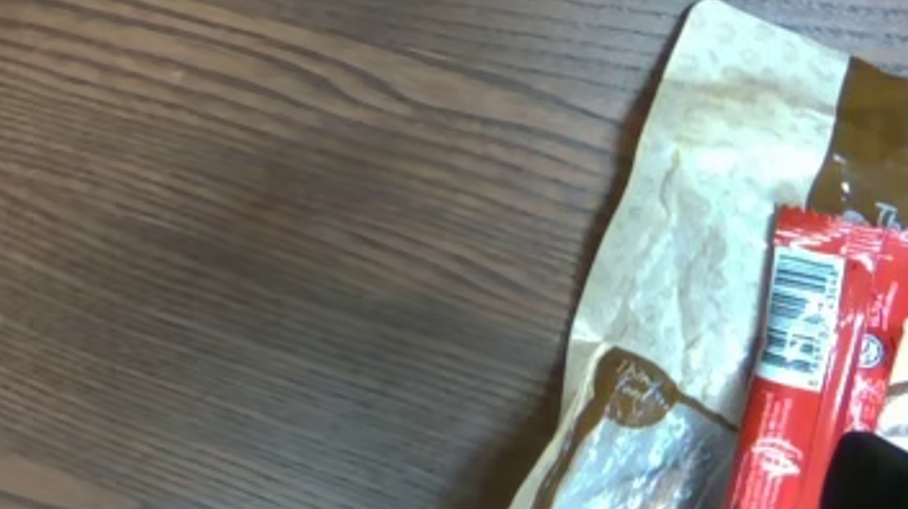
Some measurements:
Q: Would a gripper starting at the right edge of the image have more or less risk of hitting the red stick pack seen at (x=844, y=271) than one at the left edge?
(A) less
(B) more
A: B
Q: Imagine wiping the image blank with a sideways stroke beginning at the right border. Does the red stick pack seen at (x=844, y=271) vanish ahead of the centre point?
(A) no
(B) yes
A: B
